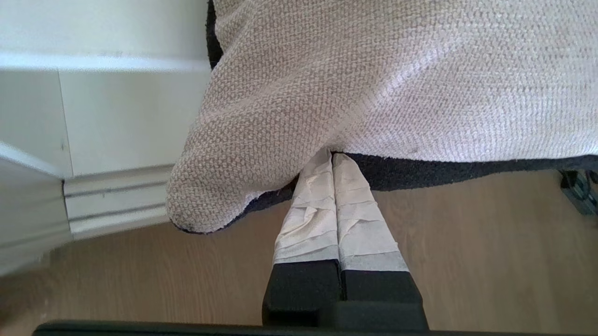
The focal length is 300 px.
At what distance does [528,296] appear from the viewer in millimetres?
1261

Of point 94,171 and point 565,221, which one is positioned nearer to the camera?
point 94,171

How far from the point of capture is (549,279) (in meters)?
1.35

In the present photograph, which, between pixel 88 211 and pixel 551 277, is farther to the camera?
pixel 551 277

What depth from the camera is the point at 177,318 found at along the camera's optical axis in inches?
24.83

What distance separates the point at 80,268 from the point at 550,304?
175.9 centimetres

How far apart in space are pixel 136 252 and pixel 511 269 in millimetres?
1367

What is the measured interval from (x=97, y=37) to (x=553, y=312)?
1855 millimetres

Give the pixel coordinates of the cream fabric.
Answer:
[396,84]

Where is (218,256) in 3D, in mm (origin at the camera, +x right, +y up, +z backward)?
(-184, -193, -694)

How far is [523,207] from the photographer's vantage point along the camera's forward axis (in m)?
1.31

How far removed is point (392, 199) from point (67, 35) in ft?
3.06

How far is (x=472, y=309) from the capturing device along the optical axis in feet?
3.57

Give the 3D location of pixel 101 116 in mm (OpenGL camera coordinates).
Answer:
(-367, 102, -558)

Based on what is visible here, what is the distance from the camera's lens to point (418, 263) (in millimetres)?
991

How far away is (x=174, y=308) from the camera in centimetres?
63.6

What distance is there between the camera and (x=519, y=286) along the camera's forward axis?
4.065 ft

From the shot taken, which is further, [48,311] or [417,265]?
[417,265]
